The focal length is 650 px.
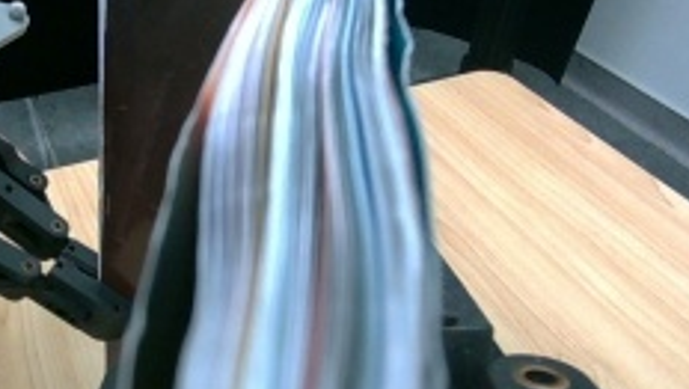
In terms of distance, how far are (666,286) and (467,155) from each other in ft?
0.54

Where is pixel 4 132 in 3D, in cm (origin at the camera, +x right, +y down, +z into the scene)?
(-81.9, -15.3, 147.2)

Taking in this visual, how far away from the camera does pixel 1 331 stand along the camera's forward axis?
0.34 metres

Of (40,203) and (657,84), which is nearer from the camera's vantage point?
(40,203)

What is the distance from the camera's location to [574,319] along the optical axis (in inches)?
15.75

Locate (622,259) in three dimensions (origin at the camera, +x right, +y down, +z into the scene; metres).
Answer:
(0.178, 0.043, 0.445)

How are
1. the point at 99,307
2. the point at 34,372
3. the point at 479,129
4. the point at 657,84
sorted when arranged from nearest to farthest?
1. the point at 99,307
2. the point at 34,372
3. the point at 479,129
4. the point at 657,84

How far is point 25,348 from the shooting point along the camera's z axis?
0.34 metres

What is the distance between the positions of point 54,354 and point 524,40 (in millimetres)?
1497

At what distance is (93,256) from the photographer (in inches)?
9.50

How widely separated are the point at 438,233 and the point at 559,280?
0.08 metres

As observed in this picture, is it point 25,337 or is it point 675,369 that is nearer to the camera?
point 25,337

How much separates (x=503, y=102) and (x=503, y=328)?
0.26 meters

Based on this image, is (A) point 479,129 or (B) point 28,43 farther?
(B) point 28,43

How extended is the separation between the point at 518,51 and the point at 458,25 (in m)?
0.16

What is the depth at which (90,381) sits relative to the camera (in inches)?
12.86

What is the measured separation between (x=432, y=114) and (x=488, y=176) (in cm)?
9.0

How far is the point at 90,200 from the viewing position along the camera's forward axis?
17.32 inches

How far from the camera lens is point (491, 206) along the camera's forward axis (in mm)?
476

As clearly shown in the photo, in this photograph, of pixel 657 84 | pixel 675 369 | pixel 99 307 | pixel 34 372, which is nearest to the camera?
pixel 99 307

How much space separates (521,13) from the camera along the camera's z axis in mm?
1579

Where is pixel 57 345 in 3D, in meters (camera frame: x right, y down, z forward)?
(-0.161, 0.085, 0.342)

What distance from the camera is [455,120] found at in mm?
561
